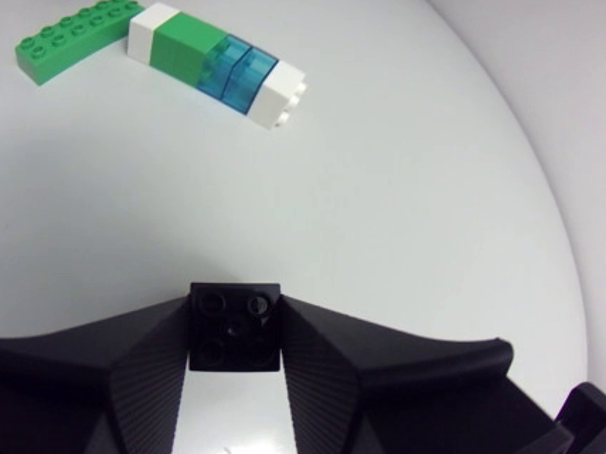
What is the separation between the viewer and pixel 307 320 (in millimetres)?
74

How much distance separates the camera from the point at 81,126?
0.143 m

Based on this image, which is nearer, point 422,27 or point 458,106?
point 458,106

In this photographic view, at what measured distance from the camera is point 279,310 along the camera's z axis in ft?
0.318

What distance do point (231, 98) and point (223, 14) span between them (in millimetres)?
116

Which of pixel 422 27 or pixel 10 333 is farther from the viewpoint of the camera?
pixel 422 27

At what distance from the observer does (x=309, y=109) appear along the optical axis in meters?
0.228

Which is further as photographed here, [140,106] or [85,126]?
[140,106]

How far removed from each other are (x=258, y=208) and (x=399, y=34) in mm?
377

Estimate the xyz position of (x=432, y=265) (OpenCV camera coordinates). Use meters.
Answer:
(0.100, 0.029, 0.231)

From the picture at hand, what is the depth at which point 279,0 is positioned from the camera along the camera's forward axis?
0.928 feet

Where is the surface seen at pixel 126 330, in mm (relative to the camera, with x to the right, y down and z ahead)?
(-35, 22, 57)

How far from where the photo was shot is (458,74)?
0.438 meters

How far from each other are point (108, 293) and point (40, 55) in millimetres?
148

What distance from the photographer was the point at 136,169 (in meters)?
0.151

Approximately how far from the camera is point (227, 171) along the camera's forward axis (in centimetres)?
17.7

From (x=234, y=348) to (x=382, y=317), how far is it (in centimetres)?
12.1
